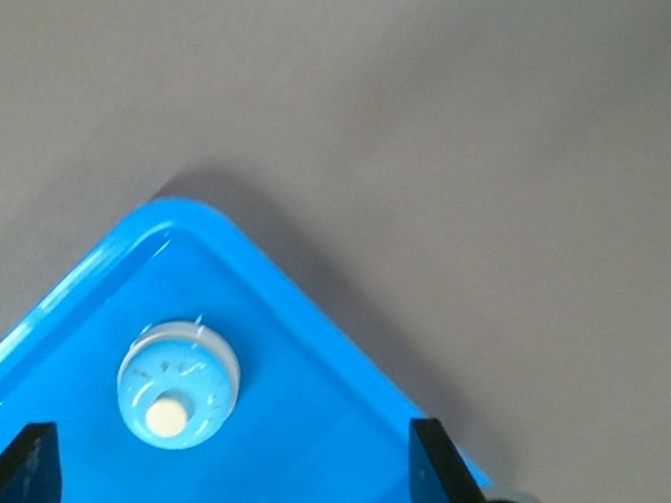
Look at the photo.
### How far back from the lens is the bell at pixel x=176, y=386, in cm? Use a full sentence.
In camera coordinates, the bell at pixel x=176, y=386 has a depth of 28.9 centimetres.

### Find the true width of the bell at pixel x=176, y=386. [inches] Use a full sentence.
A gripper closing on the bell at pixel x=176, y=386 needs an opening of about 2.4 inches.

